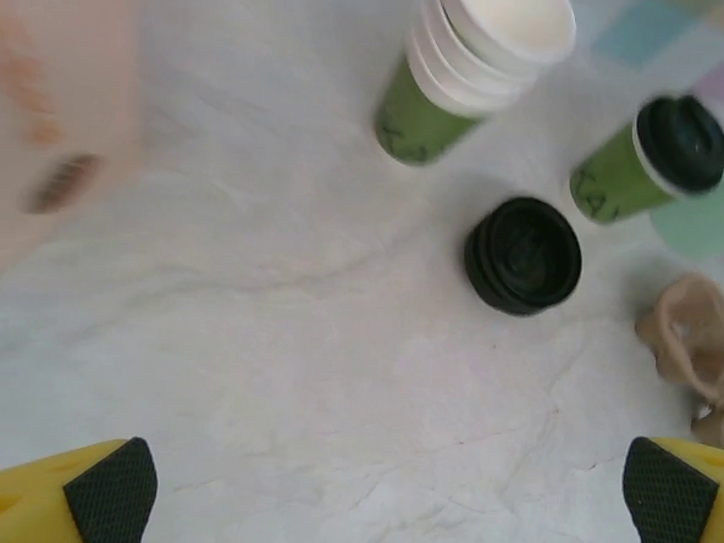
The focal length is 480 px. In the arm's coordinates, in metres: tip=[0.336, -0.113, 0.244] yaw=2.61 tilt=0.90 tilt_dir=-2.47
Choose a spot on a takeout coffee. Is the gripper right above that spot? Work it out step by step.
Takeout coffee: at (607, 184)
Going straight down, the gripper lands at: (230, 464)
Offset right in the image ~ 0.288 m
Offset up in the image ~ 0.227 m
Image right, in the arm's axes = (cos(yaw), sin(yaw)) = (cos(2.61), sin(2.61)) = (-0.862, 0.507)
Image up, in the arm's axes = (-sin(yaw), cos(yaw)) = (-0.507, -0.862)
Move = offset right * image right + offset up * image up = 0.288 * (-0.862, 0.507) + 0.227 * (-0.507, -0.862) = (-0.363, -0.050) m
New position = tip + move = (0.336, -0.113) + (-0.363, -0.050) = (-0.027, -0.163) m
Length of the move = sqrt((-0.363)**2 + (-0.050)**2) = 0.366 m
Lined up (within 0.02 m)? 0.366 >= 0.02, so no
